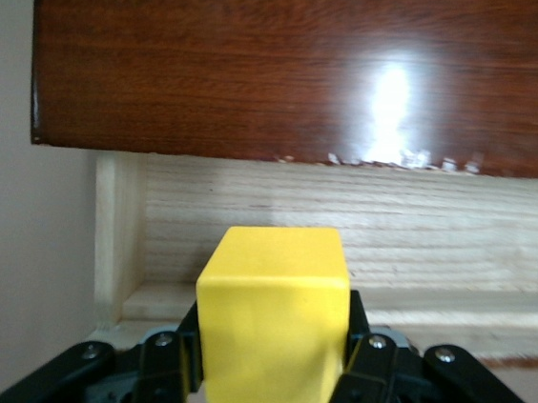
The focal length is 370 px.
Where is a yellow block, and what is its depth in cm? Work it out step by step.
Position in the image: (274, 283)
Opposite edges: (198, 314), (348, 314)
Apparent size = 348 - 198 = 150 px
Physical size ≈ 4.9 cm
Distance = focal length × physical size / apparent size = 370 × 4.9 / 150 = 12.1 cm
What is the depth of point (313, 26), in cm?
16.6
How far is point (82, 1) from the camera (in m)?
0.158
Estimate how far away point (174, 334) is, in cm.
11.8
